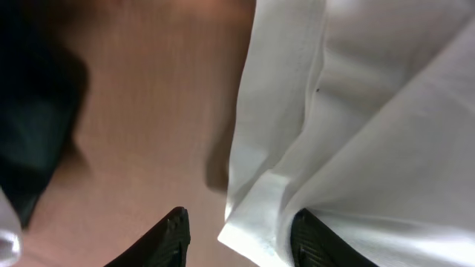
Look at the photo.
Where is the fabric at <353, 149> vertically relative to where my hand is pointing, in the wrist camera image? Up: 0.032 m.
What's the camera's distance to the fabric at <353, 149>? 0.081 m.
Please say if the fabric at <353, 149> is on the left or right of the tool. Right.
